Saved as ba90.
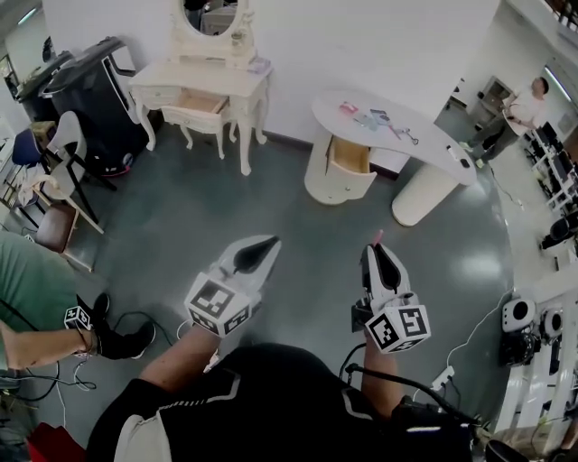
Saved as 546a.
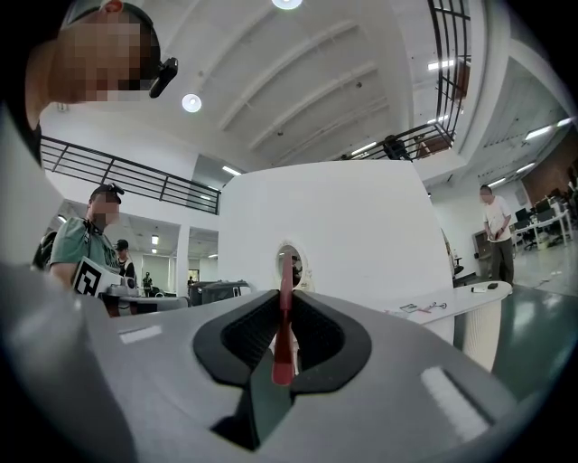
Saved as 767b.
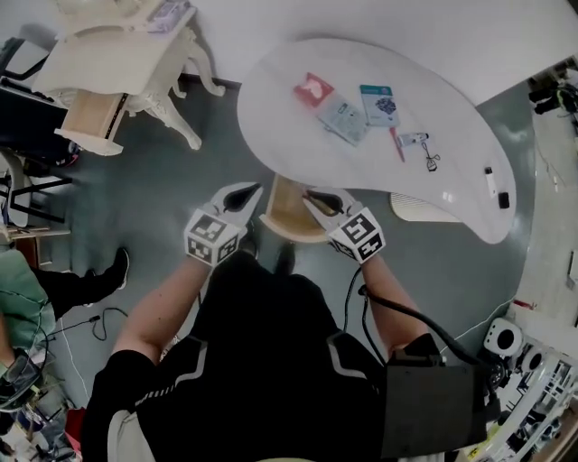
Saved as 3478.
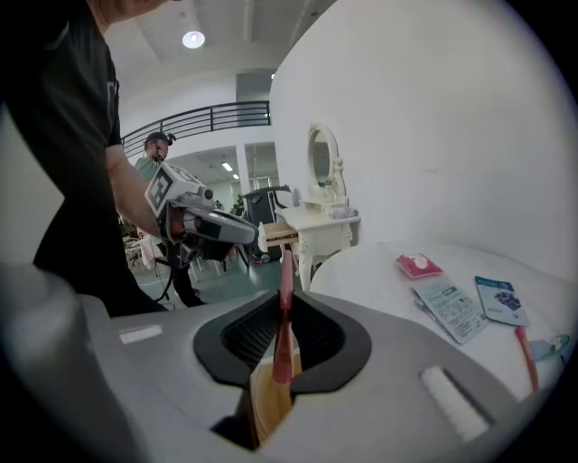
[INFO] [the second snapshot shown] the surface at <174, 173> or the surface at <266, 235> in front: the surface at <266, 235>
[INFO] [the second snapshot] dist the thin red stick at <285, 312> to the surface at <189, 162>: 4.94 meters
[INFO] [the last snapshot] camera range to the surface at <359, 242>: 0.90 meters
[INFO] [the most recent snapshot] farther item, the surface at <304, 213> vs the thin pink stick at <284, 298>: the surface at <304, 213>
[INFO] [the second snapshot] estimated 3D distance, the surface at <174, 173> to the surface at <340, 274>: 4.56 meters
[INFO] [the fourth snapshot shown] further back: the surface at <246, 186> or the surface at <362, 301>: the surface at <246, 186>
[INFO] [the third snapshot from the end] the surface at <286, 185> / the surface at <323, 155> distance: 4.67 meters
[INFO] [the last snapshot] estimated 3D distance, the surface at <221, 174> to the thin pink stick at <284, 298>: 5.48 meters
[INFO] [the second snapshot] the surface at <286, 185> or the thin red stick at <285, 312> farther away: the surface at <286, 185>
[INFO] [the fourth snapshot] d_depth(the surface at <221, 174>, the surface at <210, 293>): 3.17 meters
